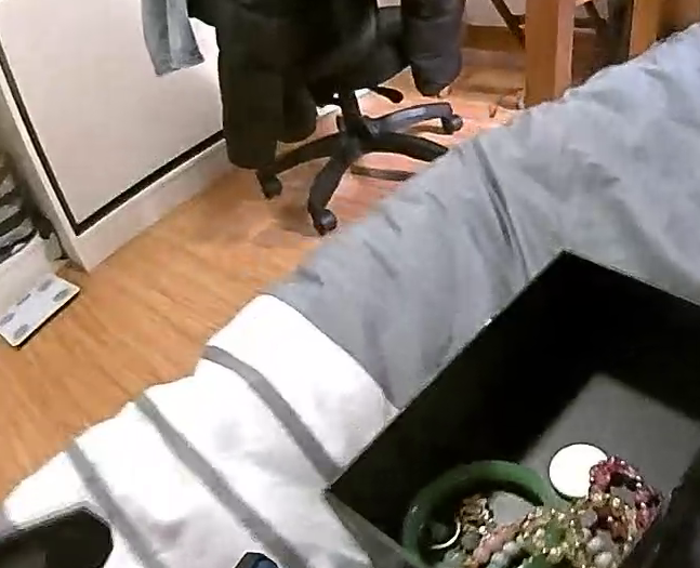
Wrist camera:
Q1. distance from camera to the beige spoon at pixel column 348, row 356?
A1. I can't find the beige spoon in this picture.

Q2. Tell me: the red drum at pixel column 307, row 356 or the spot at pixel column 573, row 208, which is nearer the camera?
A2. The camera can't see the red drum from here.

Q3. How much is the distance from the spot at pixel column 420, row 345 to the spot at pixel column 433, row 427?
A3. 7 cm

